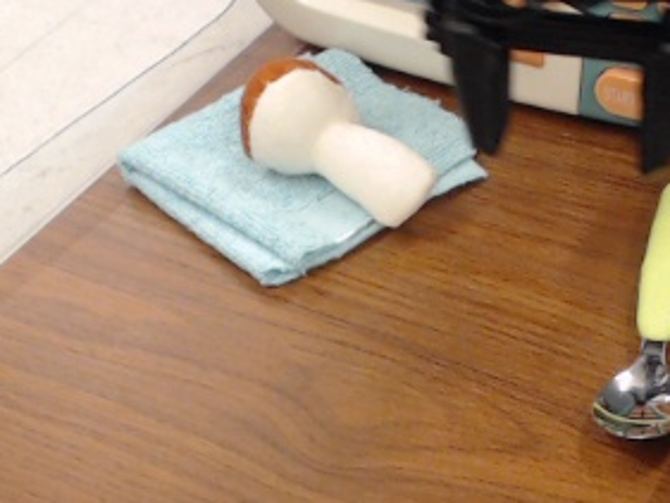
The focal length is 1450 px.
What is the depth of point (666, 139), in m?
0.478
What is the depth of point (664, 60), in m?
0.455
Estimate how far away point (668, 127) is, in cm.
47.4
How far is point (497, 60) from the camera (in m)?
0.481
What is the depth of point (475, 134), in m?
0.491
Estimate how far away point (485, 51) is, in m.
0.465
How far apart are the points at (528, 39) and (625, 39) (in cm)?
3.2
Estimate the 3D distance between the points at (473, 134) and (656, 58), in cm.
7.2
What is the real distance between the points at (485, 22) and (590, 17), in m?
0.034
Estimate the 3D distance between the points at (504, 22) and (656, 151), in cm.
6.5
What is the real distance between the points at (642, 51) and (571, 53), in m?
0.024
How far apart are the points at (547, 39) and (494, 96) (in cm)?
2.8
